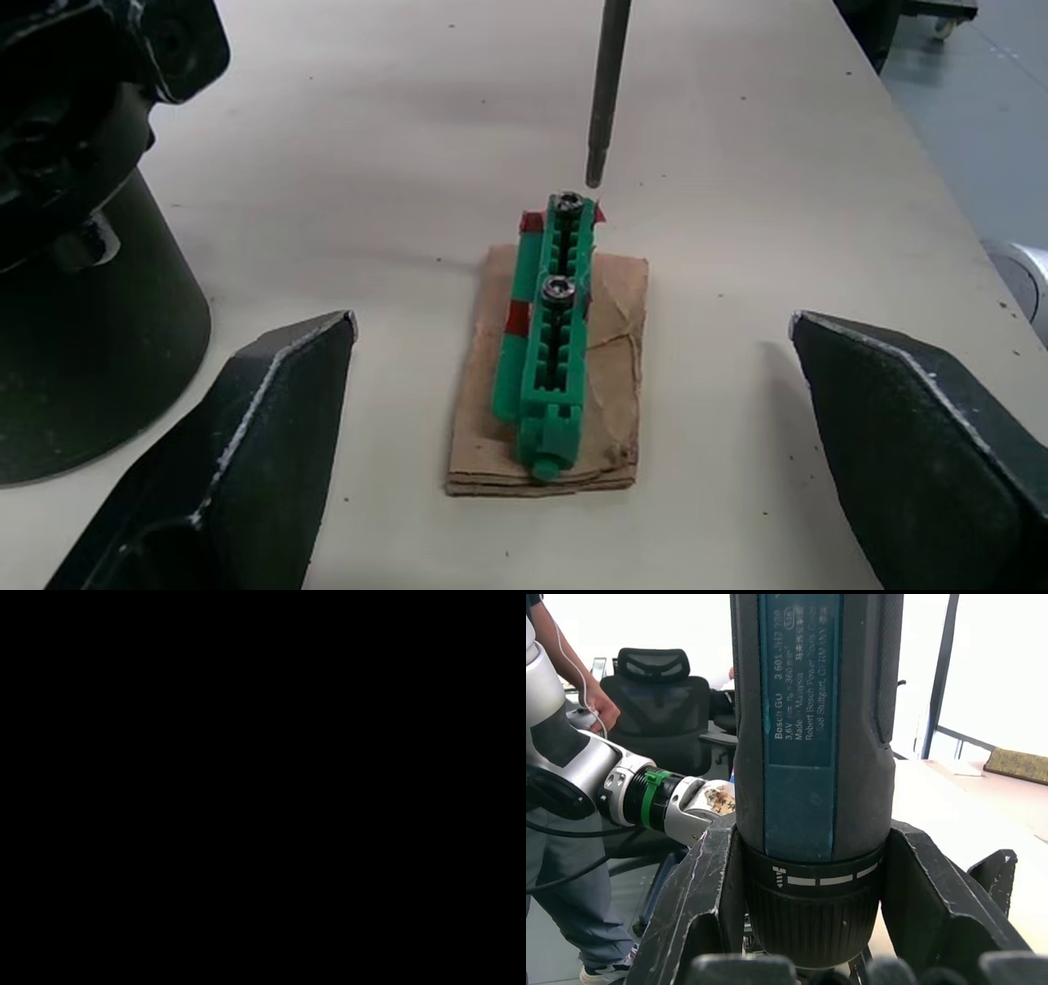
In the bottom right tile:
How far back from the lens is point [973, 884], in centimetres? It's about 6.3cm away.
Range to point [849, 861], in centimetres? Its depth is about 7.1cm.
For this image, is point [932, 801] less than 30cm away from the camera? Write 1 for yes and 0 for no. 0
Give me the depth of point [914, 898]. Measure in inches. It's about 2.6in away.
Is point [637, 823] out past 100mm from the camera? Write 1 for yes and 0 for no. 1
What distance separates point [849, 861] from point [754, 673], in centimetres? About 4.4cm.
